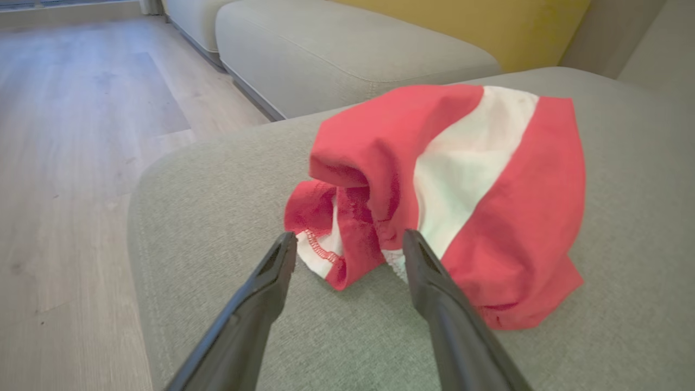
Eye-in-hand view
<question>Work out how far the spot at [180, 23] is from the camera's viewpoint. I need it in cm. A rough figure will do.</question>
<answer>186 centimetres</answer>
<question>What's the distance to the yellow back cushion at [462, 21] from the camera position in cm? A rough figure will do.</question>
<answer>89 centimetres</answer>
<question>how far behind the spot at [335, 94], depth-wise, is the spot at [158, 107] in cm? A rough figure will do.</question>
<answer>55 centimetres</answer>
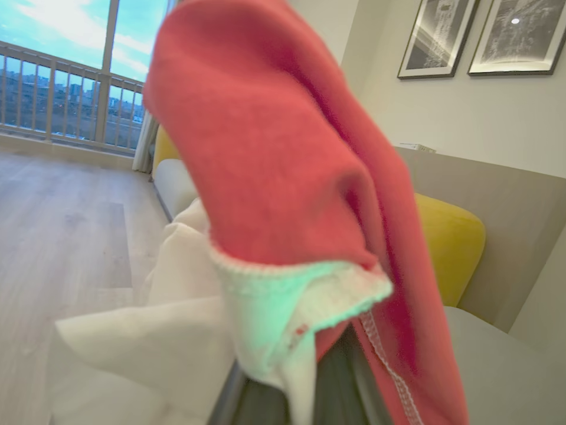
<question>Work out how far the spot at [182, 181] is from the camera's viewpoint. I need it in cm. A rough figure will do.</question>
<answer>194 centimetres</answer>
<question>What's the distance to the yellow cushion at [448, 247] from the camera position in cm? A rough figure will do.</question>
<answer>101 centimetres</answer>
